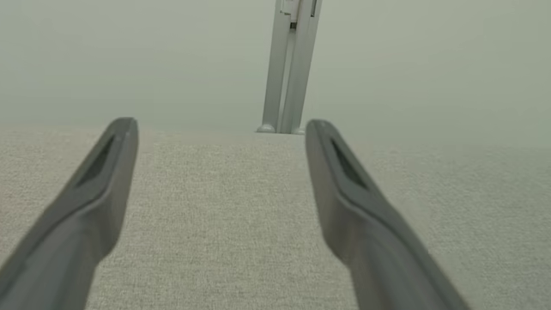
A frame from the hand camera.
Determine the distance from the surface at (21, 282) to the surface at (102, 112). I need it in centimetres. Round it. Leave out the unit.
81
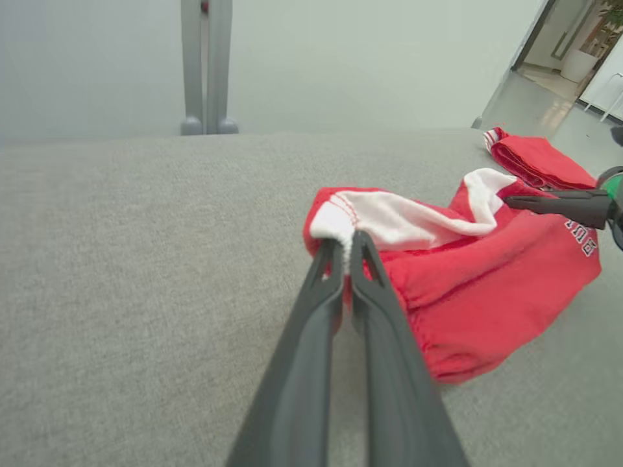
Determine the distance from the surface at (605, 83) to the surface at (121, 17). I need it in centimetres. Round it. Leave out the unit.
427
